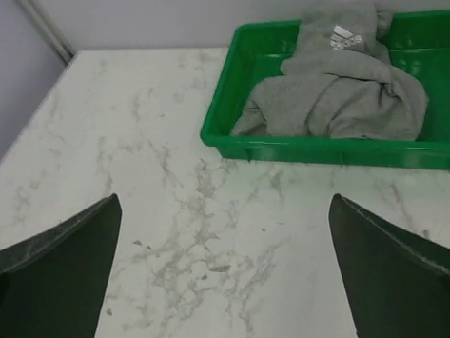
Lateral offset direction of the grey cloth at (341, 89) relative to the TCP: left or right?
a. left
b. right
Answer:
b
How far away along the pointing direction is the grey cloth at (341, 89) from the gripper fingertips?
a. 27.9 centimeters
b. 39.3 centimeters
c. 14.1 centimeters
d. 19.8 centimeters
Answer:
a
